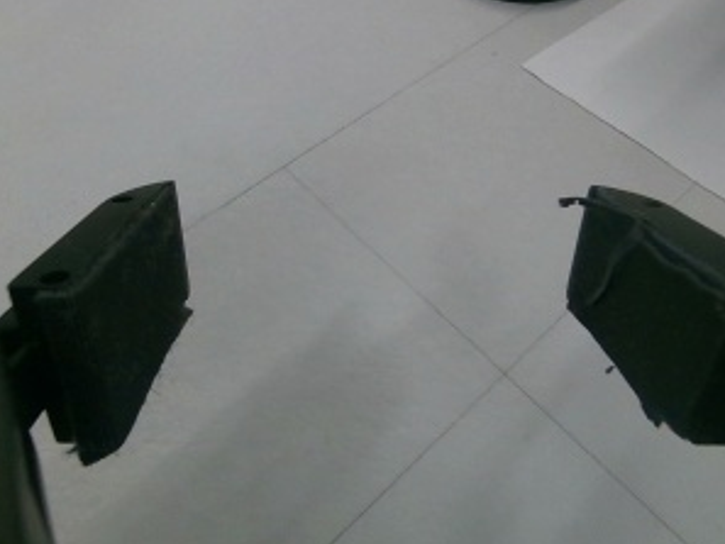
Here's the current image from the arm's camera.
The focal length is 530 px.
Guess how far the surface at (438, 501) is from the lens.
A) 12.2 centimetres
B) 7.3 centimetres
A) 12.2 centimetres
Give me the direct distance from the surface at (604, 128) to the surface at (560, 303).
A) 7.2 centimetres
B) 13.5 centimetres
A) 7.2 centimetres
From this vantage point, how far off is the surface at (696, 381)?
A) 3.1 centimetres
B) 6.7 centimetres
B) 6.7 centimetres
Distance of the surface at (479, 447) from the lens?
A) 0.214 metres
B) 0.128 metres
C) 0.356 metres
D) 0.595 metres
B) 0.128 metres
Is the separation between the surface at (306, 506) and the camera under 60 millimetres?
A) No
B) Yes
A) No
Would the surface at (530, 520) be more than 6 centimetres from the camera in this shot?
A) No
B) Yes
B) Yes
